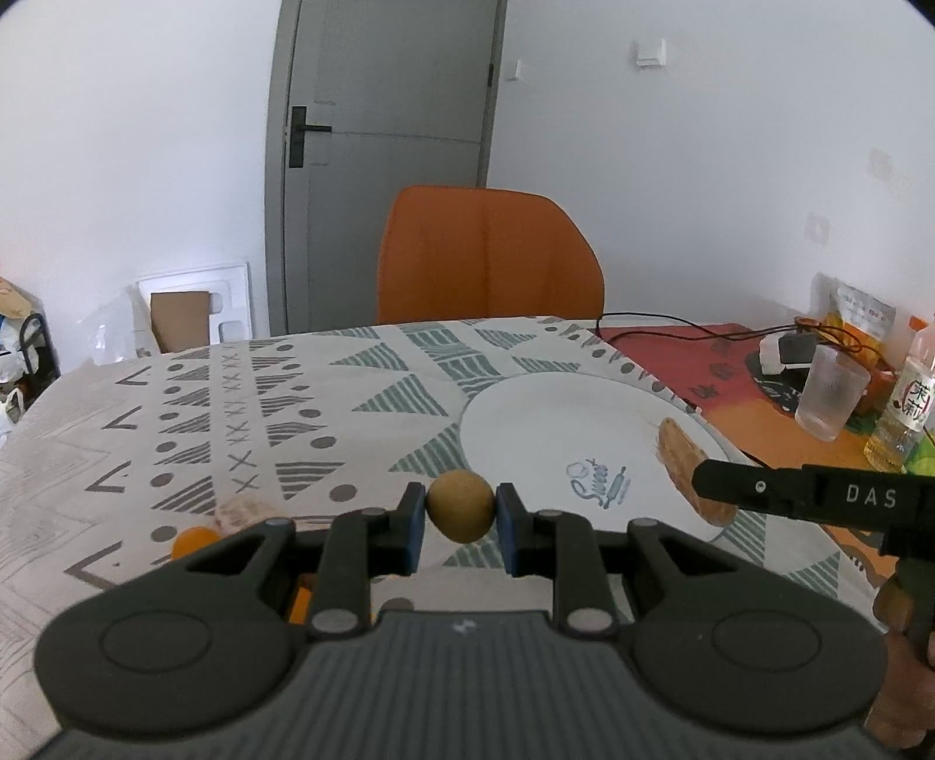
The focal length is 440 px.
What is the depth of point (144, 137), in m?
1.012
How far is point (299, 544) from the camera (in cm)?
9.0
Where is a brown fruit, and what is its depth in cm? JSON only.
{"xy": [459, 500], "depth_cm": 13.3}
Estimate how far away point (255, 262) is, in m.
1.441
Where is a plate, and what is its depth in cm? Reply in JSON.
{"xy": [576, 447], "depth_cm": 33.3}
